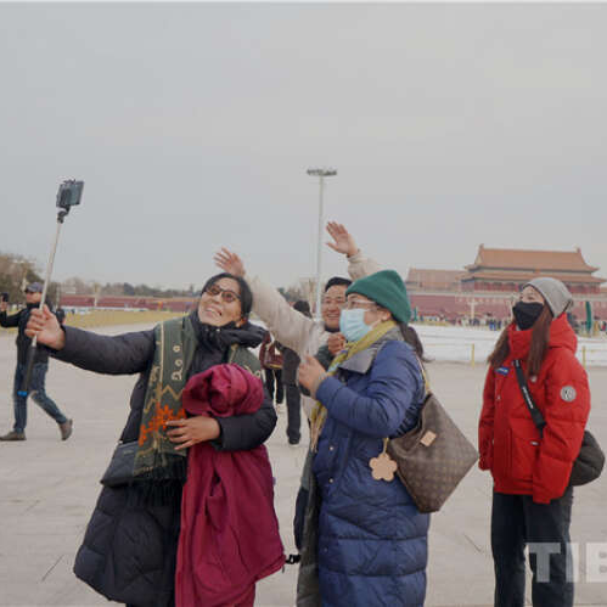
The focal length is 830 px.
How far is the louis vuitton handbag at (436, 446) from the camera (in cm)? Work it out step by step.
Edge pixels: (429, 392), (425, 513)
Real span ≈ 42.1 cm
Span in the image = √((429 − 425)² + (513 − 392)²) = 121 px
Depth = focal length × real span ÷ span in the image = 830 × 42.1 ÷ 121 = 288.8 cm
